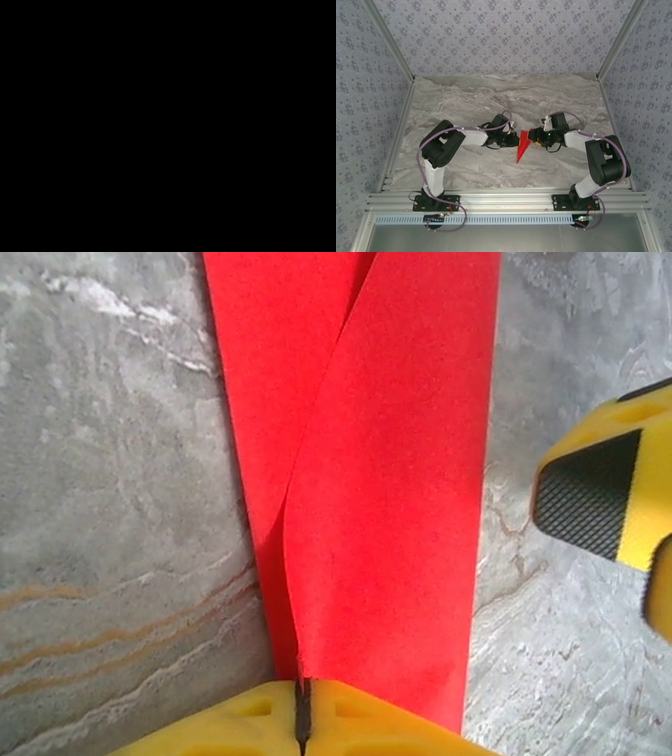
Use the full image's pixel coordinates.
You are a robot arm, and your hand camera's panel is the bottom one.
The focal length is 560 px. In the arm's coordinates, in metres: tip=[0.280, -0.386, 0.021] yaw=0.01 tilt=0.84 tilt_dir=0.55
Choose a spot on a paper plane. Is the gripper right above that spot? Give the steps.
Paper plane: at (387, 477)
Spot straight below the gripper: (281, 705)
Offset right in the image ≈ 0.023 m
Offset up in the image ≈ 0.040 m
Image right, in the arm's axes = (cos(yaw), sin(yaw)) = (cos(0.01), sin(0.01)) = (1.000, 0.010)
Image up, in the arm's axes = (-sin(yaw), cos(yaw)) = (-0.010, 1.000)
Move = offset right × image right + offset up × image up = 0.023 × (1.000, 0.010) + 0.040 × (-0.010, 1.000) = (0.023, 0.040) m
Goal = tip + move = (0.280, -0.386) + (0.023, 0.040) = (0.303, -0.346) m
Length of the move = √(0.023² + 0.040²) = 0.046 m
Lined up (within 0.02 m)? 0.046 ≥ 0.02, so no
